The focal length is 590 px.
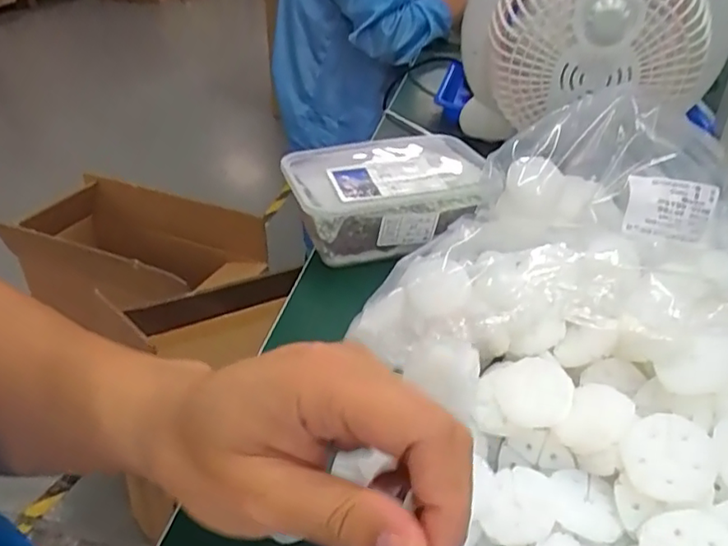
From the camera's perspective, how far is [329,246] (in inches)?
19.02

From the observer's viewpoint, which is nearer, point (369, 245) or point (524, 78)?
point (369, 245)

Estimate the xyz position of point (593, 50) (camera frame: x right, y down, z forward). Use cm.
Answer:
(21.6, -20.9, 55.7)

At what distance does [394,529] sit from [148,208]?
4.258 ft

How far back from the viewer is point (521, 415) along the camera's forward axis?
0.998ft

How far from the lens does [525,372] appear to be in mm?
321

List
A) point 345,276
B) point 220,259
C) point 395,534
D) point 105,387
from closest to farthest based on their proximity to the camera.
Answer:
point 395,534 < point 105,387 < point 345,276 < point 220,259

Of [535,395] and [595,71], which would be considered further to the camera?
[595,71]

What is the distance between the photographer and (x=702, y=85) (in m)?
0.590

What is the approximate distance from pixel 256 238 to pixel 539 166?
0.873 m

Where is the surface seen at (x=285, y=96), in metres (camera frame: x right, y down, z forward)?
(-0.192, -0.433, 1.453)

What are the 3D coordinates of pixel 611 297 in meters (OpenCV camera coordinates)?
(0.131, 0.013, 0.313)

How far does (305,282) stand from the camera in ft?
1.738

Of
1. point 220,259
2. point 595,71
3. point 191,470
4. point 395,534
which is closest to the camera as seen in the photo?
point 395,534

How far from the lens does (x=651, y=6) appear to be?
0.534 metres

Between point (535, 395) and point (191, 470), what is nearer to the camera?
point (191, 470)

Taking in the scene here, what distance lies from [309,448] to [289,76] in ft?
4.327

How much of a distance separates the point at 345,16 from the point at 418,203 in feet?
3.078

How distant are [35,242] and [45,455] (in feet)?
3.098

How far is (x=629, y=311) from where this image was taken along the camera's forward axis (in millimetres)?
305

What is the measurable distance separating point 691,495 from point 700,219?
0.188 m

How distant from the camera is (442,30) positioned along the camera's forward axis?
122.2 cm

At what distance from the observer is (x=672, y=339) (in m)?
0.300
